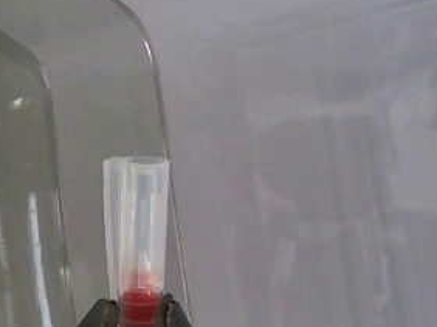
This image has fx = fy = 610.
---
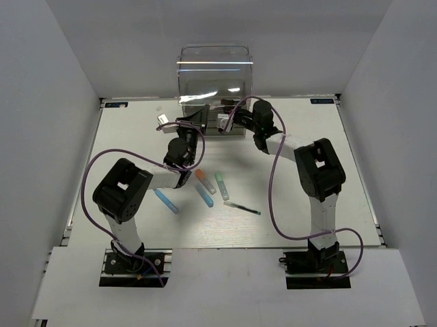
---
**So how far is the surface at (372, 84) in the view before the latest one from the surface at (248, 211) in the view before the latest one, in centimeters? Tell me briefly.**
Looks like 9.9 centimeters.

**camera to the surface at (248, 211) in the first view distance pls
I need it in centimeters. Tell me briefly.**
35.7 centimeters or so.

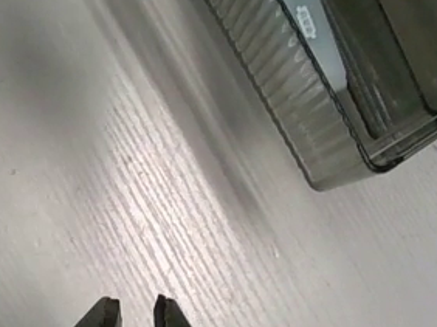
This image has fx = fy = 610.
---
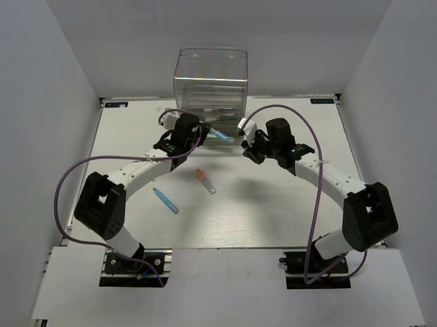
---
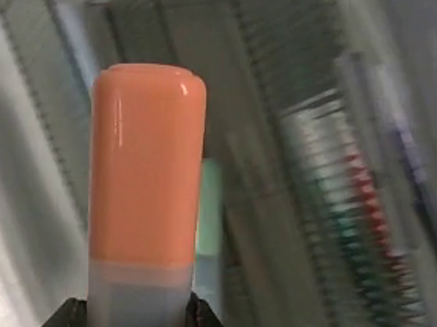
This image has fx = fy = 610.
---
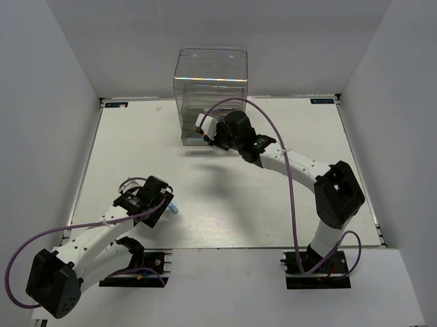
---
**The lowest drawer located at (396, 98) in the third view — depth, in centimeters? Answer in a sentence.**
The depth is 32.4 centimeters.

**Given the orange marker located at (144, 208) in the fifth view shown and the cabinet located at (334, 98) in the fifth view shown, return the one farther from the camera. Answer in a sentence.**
The farther one is the cabinet.

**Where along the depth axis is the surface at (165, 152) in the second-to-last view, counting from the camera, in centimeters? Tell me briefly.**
Depth: 12.1 centimeters.

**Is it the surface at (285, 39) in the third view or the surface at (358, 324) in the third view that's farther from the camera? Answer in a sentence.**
The surface at (358, 324) in the third view, it's more distant.

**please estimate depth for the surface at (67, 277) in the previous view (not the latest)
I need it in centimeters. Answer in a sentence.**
I'd estimate 30.4 centimeters.

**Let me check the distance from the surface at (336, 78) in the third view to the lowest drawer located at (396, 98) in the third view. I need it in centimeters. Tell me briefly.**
Roughly 9.5 centimeters.

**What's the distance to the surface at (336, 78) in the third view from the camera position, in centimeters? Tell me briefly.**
Somewhere near 24.0 centimeters.

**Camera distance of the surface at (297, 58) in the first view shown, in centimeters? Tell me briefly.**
Approximately 36.9 centimeters.

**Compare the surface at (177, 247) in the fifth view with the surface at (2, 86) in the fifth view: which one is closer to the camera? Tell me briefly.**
Going with the surface at (177, 247) in the fifth view.

